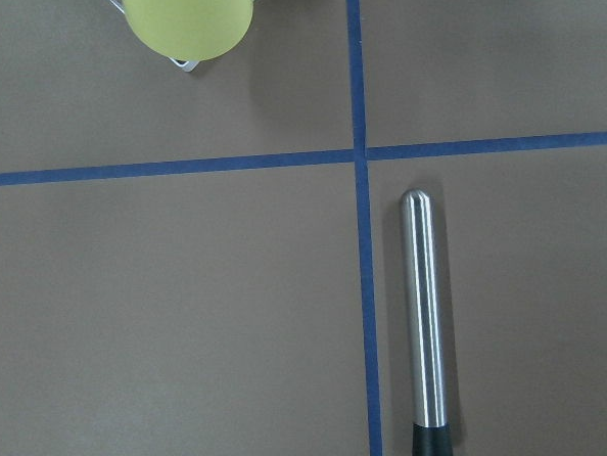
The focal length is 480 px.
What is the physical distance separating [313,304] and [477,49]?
0.746ft

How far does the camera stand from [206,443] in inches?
14.90

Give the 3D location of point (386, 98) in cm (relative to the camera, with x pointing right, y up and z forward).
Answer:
(6.3, 9.7, 35.7)

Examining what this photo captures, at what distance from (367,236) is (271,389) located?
0.463 ft

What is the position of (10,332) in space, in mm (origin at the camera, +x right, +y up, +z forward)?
(-236, -85, 387)

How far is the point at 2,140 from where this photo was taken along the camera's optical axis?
14.99 inches

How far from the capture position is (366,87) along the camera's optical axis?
0.36 metres

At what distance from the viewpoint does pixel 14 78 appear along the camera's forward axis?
37.8 cm

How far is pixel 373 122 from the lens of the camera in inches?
14.11

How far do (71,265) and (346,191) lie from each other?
22.6 cm

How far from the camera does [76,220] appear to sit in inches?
14.92

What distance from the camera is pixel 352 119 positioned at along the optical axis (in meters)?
0.36

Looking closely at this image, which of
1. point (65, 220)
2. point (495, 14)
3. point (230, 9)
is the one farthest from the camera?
point (65, 220)

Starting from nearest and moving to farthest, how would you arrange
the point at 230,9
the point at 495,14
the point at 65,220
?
the point at 230,9 < the point at 495,14 < the point at 65,220

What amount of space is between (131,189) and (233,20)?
0.554 feet

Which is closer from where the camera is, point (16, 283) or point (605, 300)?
point (605, 300)

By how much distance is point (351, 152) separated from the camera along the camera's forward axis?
36.1 cm

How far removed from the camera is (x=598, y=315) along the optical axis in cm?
35.2

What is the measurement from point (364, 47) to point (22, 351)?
36.0 centimetres

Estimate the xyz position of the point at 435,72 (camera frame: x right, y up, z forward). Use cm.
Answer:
(9.9, 11.6, 35.3)

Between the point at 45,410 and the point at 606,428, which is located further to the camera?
the point at 45,410

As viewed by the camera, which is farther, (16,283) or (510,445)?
(16,283)

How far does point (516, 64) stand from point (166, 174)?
0.908 ft
